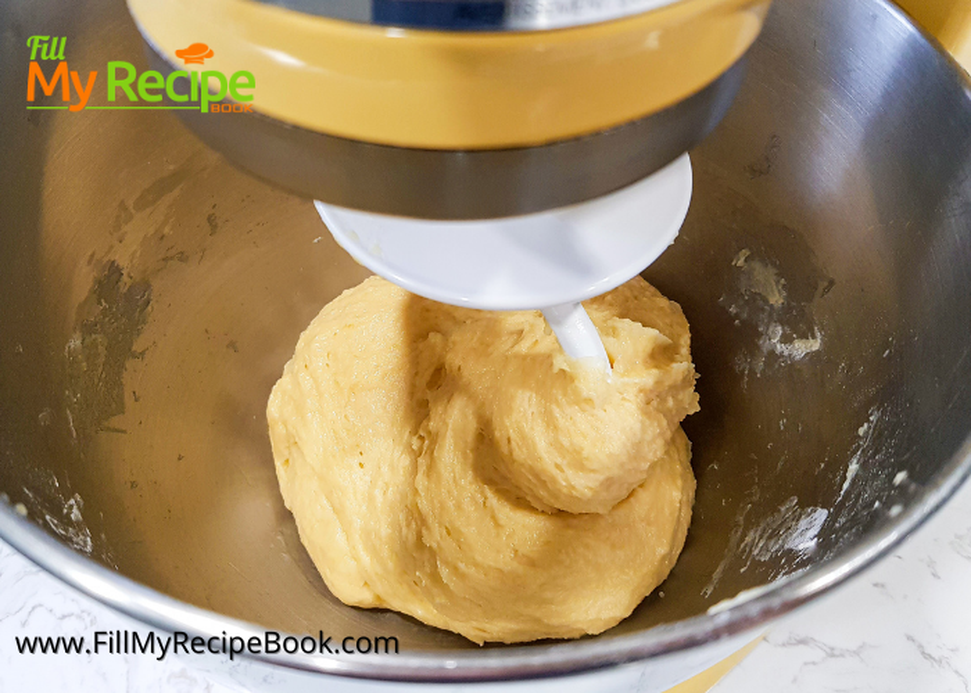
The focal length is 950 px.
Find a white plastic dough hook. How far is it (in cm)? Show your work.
Location: (526, 254)
Edge pixels: (359, 262), (673, 240)
Apparent span = √((673 − 359)² + (262 − 240)²) = 315 px
True span ≈ 7.8 cm
Depth = focal length × true span ÷ apparent span = 950 × 7.8 ÷ 315 = 23.5 cm
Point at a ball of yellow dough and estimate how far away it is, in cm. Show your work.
Location: (488, 460)
Edge pixels: (272, 435), (692, 481)
Apparent span = √((692 − 272)² + (481 − 435)²) = 423 px
True span ≈ 16.3 cm
Depth = focal length × true span ÷ apparent span = 950 × 16.3 ÷ 423 = 36.6 cm
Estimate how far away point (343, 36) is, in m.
0.18
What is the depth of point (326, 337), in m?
0.40
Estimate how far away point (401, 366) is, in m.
0.39
